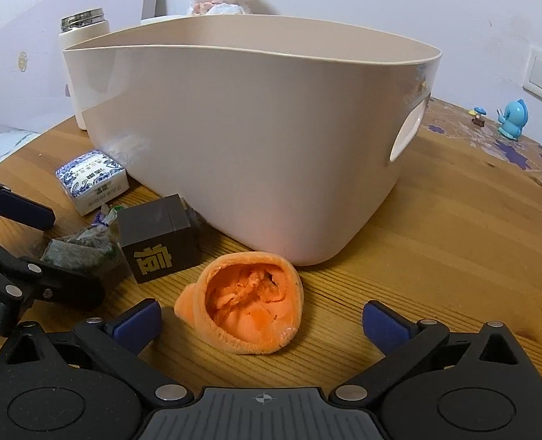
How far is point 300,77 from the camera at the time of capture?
0.290ft

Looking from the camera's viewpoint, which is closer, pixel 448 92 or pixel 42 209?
pixel 42 209

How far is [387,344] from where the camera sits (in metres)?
0.101

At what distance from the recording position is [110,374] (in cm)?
6.1

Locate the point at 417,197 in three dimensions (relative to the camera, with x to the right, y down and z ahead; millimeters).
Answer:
(119, -19, 228)

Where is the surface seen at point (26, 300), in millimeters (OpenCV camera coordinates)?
(-91, 29, 84)

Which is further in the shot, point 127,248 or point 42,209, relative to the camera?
point 42,209

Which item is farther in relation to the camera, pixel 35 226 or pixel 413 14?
pixel 413 14

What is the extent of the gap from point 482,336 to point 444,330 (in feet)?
0.044

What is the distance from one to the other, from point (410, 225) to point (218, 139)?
5.86 inches

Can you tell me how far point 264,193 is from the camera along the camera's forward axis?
130mm

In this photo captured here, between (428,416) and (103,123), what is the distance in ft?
0.796

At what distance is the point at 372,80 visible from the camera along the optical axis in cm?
9.0

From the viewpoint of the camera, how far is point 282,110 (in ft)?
0.325

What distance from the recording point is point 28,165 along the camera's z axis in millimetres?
265

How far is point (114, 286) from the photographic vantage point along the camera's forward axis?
0.510 feet

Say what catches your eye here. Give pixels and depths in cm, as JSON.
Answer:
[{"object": "orange cloth pouch", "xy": [251, 308], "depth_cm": 13.5}, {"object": "blue-and-white box", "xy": [91, 179], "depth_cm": 19.7}, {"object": "big beige plastic bin", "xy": [249, 142], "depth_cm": 11.6}, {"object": "dark brown cube", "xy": [161, 239], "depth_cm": 14.6}, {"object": "blue figurine", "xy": [513, 120], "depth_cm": 35.0}, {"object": "white thermos", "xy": [83, 30], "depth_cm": 23.6}]
